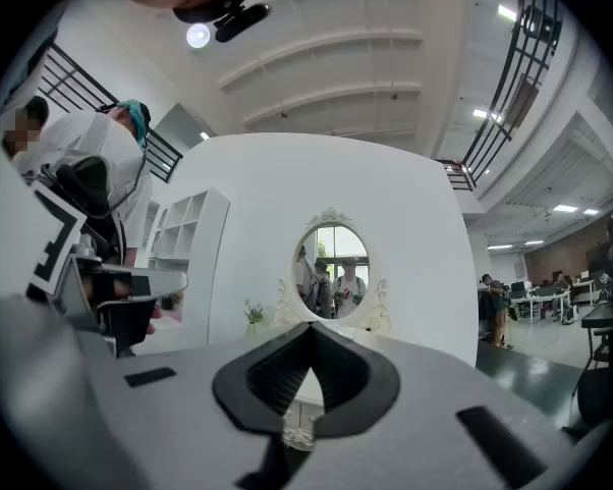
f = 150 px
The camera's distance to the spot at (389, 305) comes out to 0.71 metres.
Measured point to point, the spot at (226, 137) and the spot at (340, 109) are 3.57 metres apart.
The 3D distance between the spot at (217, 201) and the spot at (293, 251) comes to 0.93 metres.
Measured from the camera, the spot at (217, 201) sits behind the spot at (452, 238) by 0.57 metres.
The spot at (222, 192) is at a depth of 1.52 metres.
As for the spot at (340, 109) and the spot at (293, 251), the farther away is the spot at (340, 109).
